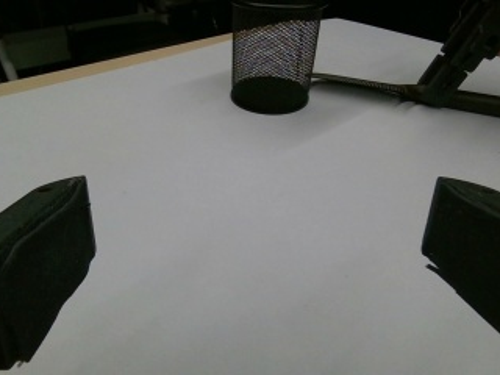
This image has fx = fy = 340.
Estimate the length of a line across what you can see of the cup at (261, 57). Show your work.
Actual size ≈ 7.7 cm
Edge pixels: (233, 57), (314, 57)
Size in the image = 314 - 233 = 81 px
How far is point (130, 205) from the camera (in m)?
0.230
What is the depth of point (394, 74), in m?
0.441
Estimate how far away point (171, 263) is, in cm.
19.3
